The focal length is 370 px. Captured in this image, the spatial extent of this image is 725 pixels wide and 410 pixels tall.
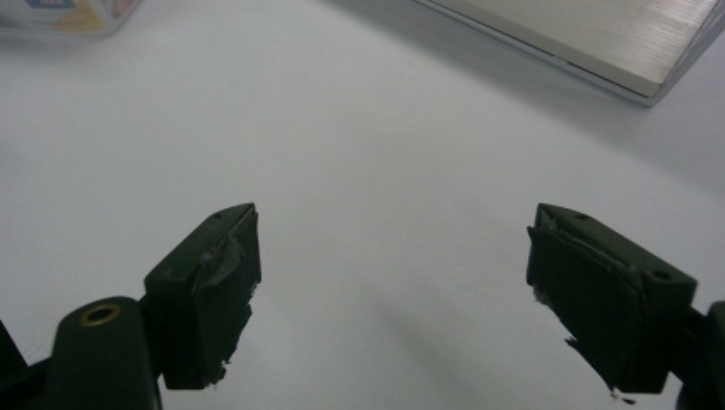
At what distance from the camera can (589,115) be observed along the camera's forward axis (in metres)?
0.218

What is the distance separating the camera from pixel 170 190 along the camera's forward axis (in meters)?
0.194

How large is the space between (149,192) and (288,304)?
0.323 ft

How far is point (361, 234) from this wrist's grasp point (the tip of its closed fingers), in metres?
0.069

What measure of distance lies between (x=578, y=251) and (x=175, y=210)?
179 mm

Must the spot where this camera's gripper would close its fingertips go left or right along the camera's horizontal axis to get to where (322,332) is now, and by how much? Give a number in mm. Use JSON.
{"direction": "left", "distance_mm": 26}

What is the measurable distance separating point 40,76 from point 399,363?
28.3cm

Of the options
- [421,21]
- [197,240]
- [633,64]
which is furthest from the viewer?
[421,21]

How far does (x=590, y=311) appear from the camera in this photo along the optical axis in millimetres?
74

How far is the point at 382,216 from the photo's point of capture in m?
0.185

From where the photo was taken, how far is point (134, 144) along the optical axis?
21.0cm

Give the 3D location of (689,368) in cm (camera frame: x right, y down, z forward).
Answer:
(5.4, 2.7, 6.1)

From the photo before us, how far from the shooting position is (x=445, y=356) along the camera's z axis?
0.496 ft

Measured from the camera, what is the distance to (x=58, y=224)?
0.184 meters

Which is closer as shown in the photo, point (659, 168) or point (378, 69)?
point (659, 168)

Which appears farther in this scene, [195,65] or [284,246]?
[195,65]

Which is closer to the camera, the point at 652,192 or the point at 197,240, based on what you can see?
the point at 197,240

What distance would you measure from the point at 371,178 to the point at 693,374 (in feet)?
0.495

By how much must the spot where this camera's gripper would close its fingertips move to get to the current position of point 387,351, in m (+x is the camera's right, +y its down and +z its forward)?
(0.002, 0.054, 0.040)

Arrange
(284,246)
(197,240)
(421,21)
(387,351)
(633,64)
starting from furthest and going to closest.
(421,21)
(633,64)
(284,246)
(387,351)
(197,240)

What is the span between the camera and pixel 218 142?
21.1cm

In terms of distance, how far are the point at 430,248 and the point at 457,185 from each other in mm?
40

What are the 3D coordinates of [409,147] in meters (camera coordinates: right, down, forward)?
(0.027, -0.032, 0.207)

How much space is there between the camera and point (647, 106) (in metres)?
0.220

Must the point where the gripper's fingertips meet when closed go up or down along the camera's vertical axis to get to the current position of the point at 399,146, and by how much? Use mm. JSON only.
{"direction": "up", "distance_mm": 39}

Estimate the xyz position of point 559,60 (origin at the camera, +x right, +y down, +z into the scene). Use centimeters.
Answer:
(12.6, -9.2, 23.5)

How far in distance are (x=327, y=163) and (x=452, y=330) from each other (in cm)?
10.5
